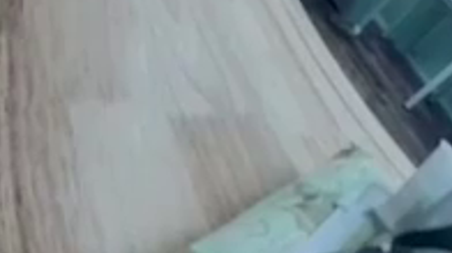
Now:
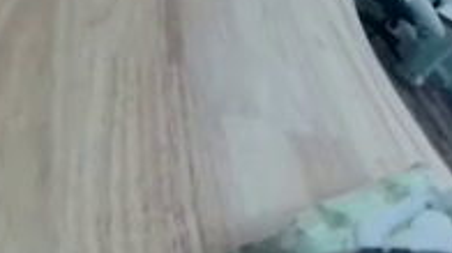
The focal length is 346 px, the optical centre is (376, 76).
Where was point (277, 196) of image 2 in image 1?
[154, 217]
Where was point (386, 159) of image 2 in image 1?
[316, 138]
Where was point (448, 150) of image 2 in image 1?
[388, 103]
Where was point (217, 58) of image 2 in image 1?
[72, 18]
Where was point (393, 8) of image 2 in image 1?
out of view
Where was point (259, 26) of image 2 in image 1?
out of view
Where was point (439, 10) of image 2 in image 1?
out of view
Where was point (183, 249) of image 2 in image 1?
out of view
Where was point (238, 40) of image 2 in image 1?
out of view
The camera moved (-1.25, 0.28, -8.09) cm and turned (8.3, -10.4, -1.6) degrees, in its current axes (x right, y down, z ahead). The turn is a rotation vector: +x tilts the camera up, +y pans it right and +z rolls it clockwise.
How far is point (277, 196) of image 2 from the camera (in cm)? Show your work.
Match in image 1: (154, 217)
Lens distortion: too large to triangulate
Depth ≈ 22.8 cm
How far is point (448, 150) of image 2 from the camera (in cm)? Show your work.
Match in image 1: (388, 103)
Lens distortion: small
Without the rotation = (388, 103) rotated by (-8.3, 10.4, 1.6) degrees = (452, 157)
Parallax in y = 157 − 150 = 7 px, too small to triangulate
Depth ≈ 220.7 cm
